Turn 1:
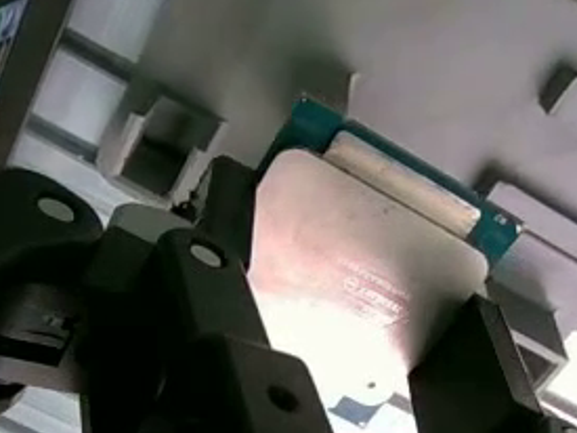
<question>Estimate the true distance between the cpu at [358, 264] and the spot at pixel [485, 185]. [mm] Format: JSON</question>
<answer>{"answer_mm": 204}</answer>
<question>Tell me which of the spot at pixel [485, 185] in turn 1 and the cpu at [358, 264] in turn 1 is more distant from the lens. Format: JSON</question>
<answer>{"answer": "spot at pixel [485, 185] in turn 1"}</answer>
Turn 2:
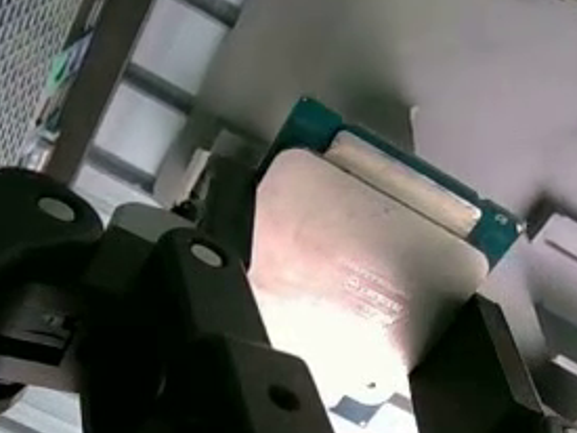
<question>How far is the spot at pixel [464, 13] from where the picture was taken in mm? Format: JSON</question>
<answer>{"answer_mm": 318}</answer>
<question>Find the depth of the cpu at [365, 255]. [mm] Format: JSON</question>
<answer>{"answer_mm": 149}</answer>
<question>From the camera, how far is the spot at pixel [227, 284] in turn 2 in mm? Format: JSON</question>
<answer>{"answer_mm": 111}</answer>
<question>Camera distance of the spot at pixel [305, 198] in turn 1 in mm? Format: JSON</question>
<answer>{"answer_mm": 146}</answer>
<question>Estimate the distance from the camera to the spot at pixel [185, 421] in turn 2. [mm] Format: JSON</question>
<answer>{"answer_mm": 89}</answer>
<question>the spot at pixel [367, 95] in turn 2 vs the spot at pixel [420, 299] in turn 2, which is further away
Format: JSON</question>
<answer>{"answer": "spot at pixel [367, 95] in turn 2"}</answer>
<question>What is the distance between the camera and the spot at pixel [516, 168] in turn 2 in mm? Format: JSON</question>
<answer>{"answer_mm": 339}</answer>
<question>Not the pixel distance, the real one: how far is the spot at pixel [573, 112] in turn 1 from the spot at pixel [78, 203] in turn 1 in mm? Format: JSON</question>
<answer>{"answer_mm": 245}</answer>
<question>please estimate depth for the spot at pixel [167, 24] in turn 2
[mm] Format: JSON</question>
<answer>{"answer_mm": 334}</answer>
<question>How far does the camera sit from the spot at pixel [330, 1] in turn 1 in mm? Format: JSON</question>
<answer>{"answer_mm": 321}</answer>
